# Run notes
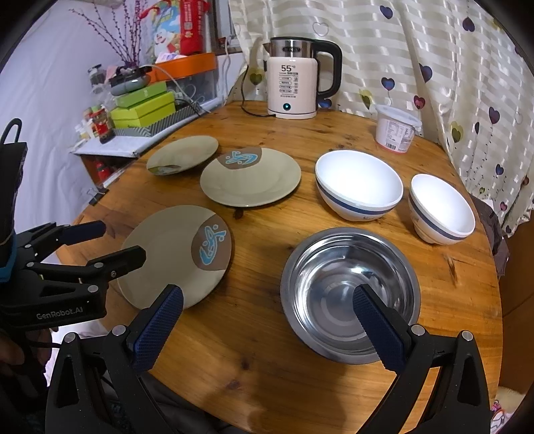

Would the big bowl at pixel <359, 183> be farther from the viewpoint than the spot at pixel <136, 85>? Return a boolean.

False

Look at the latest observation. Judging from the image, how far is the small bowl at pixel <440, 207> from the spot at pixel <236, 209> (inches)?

11.8 inches.

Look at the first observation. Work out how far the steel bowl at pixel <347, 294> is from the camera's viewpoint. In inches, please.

7.3 inches.

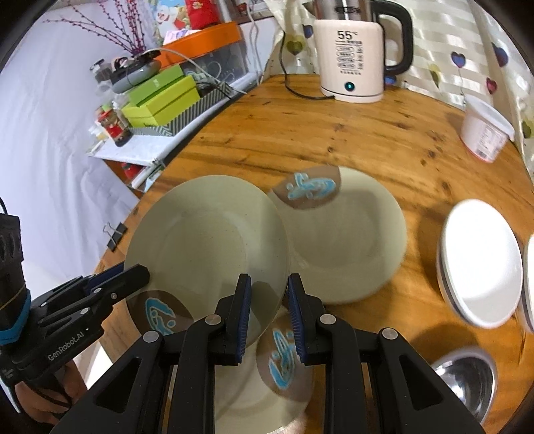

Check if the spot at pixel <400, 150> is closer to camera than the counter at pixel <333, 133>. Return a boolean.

True

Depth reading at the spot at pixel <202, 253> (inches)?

6.1 inches.

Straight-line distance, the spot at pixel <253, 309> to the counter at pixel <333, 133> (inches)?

10.9 inches.

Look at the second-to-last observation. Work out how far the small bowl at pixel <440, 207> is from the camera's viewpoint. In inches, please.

8.6 inches.

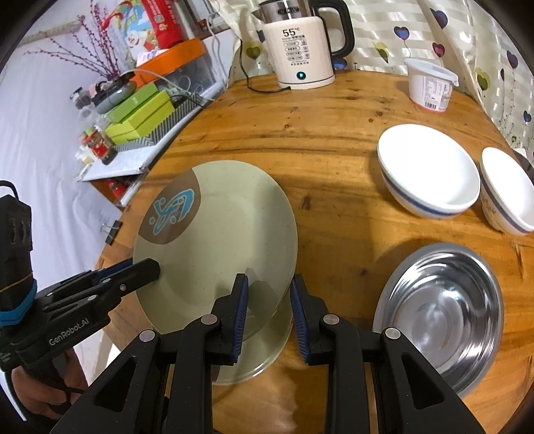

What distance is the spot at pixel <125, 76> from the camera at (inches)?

14.3 inches.

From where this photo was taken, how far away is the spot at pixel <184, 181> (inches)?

6.8 inches.

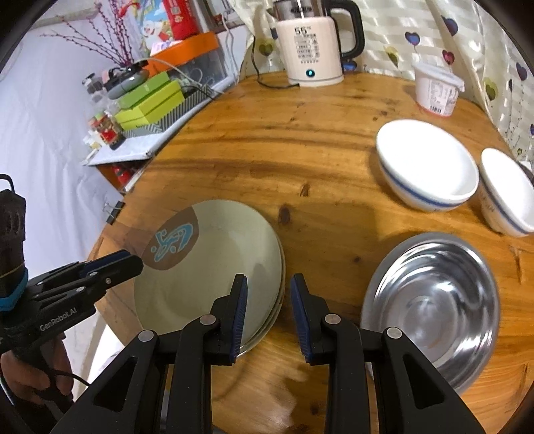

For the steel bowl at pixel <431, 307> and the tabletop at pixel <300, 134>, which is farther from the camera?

The tabletop.

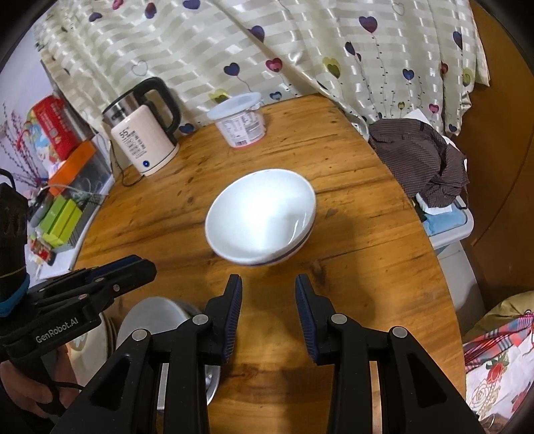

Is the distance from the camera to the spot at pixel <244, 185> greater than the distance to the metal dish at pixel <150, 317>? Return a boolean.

True

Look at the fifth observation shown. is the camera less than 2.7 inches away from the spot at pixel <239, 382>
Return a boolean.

False

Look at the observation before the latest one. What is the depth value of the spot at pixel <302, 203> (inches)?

8.4 inches.

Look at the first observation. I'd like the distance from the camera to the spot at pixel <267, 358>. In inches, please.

6.0 inches.

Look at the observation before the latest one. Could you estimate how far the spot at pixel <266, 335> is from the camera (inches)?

6.0 inches.

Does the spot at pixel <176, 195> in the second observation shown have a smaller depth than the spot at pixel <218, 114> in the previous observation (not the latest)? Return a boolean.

True

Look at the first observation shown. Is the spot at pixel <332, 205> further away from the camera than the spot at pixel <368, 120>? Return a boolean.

False

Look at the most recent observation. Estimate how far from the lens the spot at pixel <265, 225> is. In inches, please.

9.0 inches.

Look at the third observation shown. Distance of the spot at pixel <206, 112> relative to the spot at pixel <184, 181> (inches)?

15.1 inches.

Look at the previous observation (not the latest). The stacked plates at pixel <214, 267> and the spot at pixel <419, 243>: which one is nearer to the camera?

The spot at pixel <419, 243>.

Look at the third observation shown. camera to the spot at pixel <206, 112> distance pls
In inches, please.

17.8 inches.

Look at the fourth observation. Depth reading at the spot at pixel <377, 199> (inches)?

7.6 inches.

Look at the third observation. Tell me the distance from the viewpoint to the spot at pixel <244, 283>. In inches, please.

4.3 inches.

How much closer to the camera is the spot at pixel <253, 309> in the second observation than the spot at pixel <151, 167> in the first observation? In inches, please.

8.5 inches.

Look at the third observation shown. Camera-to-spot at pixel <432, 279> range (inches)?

5.0 inches.

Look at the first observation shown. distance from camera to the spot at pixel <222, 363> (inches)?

5.9 inches.

